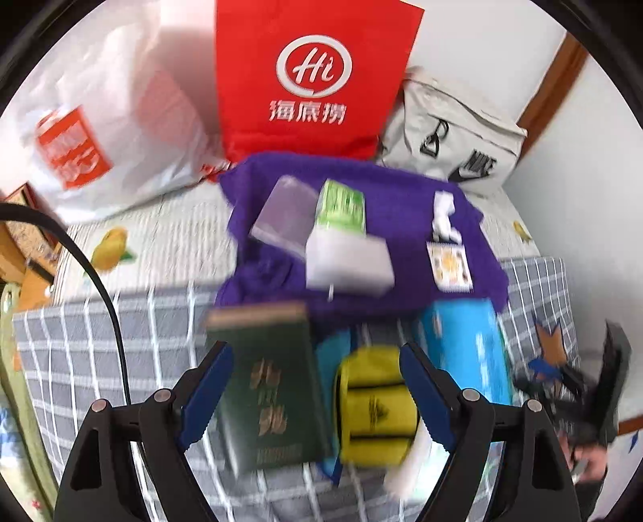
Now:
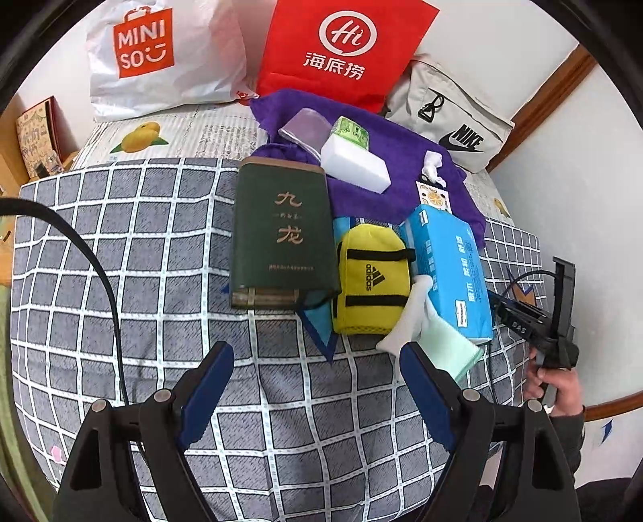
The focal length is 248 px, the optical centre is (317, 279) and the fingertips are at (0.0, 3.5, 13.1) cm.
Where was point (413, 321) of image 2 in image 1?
[421, 457]
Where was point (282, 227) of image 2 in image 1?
[262, 417]
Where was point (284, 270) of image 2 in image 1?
[273, 455]
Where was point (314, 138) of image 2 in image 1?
[296, 226]
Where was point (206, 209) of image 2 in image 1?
[188, 358]
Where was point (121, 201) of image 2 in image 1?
[104, 350]
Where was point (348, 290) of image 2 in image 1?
[351, 426]
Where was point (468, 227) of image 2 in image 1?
[489, 308]
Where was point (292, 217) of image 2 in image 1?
[272, 397]
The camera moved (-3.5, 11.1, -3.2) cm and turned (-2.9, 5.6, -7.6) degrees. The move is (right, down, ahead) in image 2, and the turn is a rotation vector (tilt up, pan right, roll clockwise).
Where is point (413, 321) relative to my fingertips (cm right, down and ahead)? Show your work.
Match in image 1: (421, 457)
Lens distortion: too large to triangulate
Depth by eye ≈ 18.8 cm
Right of the camera ≈ 7.8 cm
Down from the camera ≈ 3.4 cm
From the fingertips = (right, down, depth) - fingertips = (7.8, 3.4, 18.8) - (0.0, 3.5, 13.1) = (7.8, -0.1, 5.7) cm
Is that point where the fingertips would close? no
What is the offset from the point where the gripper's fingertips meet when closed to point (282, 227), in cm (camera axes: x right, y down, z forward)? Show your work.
Match in image 1: (262, 417)
Lens distortion: too large to triangulate
Depth by eye ≈ 17.5 cm
Right of the camera = (x - centre x) * depth / focal length = (282 - 317) * 17.5 / 248 = -2.5 cm
Down from the camera = (y - centre y) * depth / focal length = (227 - 279) * 17.5 / 248 = -3.7 cm
From the fingertips = (right, down, depth) - fingertips = (-2.5, -3.7, 17.5) - (0.0, 3.5, 13.1) = (-2.5, -7.2, 4.4) cm
Is that point where the fingertips would close? no
